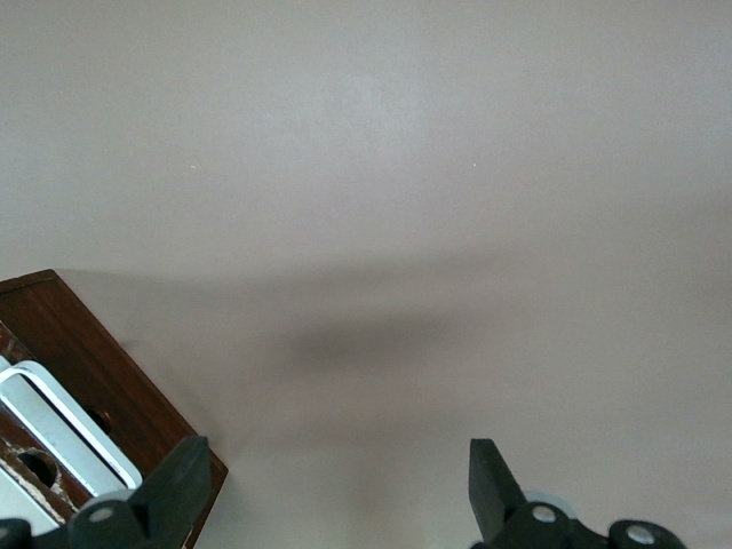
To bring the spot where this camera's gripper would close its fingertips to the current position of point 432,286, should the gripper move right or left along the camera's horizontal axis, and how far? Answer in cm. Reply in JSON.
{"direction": "right", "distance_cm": 9.2}

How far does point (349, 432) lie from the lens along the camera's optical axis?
24.12 inches

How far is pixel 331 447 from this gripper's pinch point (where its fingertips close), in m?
0.492

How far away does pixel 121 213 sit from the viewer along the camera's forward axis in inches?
20.85

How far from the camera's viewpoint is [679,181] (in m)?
0.527

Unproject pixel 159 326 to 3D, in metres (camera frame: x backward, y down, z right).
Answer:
(-0.569, 0.059, -0.270)

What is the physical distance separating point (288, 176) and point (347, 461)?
0.397 meters

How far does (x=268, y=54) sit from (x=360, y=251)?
0.796 feet

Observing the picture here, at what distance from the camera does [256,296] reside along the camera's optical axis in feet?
1.835

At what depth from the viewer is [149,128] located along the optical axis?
1.655 feet

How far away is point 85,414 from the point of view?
458mm

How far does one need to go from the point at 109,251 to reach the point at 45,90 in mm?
187

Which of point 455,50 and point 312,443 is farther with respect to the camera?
point 312,443

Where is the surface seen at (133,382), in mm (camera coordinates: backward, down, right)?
(-558, 129, -298)

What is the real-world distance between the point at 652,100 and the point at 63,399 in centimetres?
71.6

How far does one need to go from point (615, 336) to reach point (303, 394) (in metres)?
0.420

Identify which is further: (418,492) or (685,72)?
(418,492)

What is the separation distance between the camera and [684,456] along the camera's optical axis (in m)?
0.631

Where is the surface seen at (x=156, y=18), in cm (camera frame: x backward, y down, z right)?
(-47.5, -28.2, -23.0)

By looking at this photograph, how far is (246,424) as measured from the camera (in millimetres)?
609

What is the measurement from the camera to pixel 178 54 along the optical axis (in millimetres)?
484

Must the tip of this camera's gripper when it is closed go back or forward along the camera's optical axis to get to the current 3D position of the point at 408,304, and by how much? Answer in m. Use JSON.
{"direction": "forward", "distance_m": 0.400}

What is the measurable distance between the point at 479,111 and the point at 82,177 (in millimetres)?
468

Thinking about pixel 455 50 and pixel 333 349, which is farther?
pixel 333 349

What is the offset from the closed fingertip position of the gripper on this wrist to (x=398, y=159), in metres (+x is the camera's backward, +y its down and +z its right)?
(-0.353, -0.193, 0.046)
